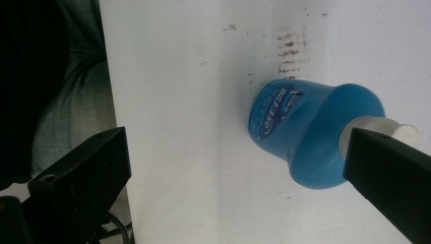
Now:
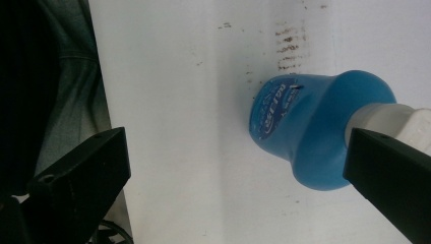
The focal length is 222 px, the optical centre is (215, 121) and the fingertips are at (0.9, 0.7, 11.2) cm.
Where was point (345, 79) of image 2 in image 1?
[342, 92]
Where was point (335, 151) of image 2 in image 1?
[330, 156]
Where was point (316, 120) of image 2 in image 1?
[313, 126]
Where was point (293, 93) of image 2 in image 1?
[293, 99]
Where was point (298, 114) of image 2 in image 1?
[297, 119]
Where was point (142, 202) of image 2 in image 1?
[143, 193]
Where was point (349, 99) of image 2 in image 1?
[344, 110]
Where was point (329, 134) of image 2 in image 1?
[325, 140]
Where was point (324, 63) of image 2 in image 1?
[322, 69]
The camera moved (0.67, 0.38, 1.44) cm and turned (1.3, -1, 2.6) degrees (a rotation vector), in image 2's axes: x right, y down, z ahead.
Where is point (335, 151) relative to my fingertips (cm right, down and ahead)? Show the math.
In image 1: (330, 156)
Lens distortion: small
Without the rotation = (330, 156) rotated by (-1.3, 1, -2.6) degrees = (337, 156)
Disparity in y = 156 - 151 = 5 px, too small to triangulate
Estimated depth: about 14.6 cm
Right of the camera = (x - centre x) * depth / focal length = (335 - 215) * 14.6 / 222 = 7.9 cm
Down from the camera = (y - centre y) * depth / focal length = (151 - 121) * 14.6 / 222 = 2.0 cm
From the fingertips = (right, down, depth) - fingertips = (7.9, 2.0, 14.6) - (0.9, 0.7, 11.2) = (7.0, 1.3, 3.4) cm
Between the fingers? no
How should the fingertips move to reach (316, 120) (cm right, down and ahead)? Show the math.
In image 1: (313, 126)
Lens distortion: small
Without the rotation = (313, 126) rotated by (-1.3, 1, -2.6) degrees = (318, 127)
Disparity in y = 127 - 120 = 7 px, too small to triangulate
Estimated depth: about 15.0 cm
Right of the camera = (x - centre x) * depth / focal length = (316 - 215) * 15.0 / 222 = 6.8 cm
Down from the camera = (y - centre y) * depth / focal length = (120 - 121) * 15.0 / 222 = -0.1 cm
From the fingertips = (right, down, depth) - fingertips = (6.8, -0.1, 15.0) - (0.9, 0.7, 11.2) = (5.9, -0.8, 3.8) cm
Between the fingers? no
